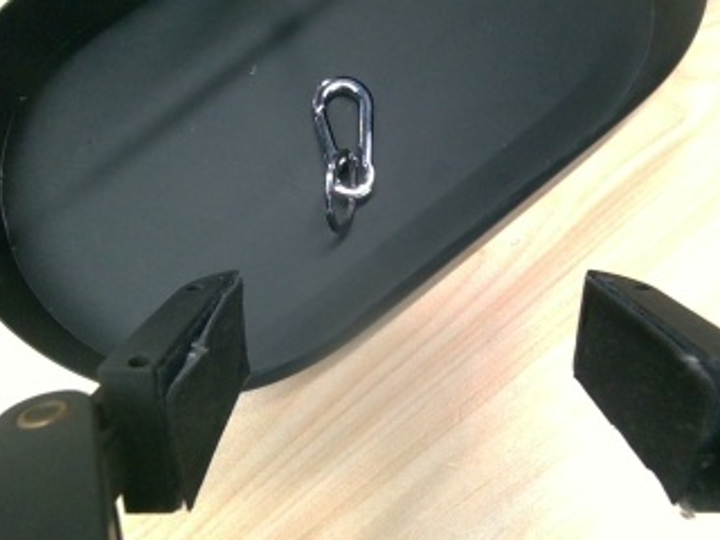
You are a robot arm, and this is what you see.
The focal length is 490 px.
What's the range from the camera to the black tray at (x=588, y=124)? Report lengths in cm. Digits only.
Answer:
20.5
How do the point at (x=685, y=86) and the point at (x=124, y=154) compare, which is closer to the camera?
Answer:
point at (x=124, y=154)
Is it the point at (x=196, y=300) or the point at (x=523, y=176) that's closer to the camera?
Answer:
point at (x=196, y=300)
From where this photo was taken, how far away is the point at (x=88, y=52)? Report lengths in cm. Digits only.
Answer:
18.4
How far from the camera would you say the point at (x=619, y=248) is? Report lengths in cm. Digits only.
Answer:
20.5
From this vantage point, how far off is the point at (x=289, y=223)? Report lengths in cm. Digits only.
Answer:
18.8
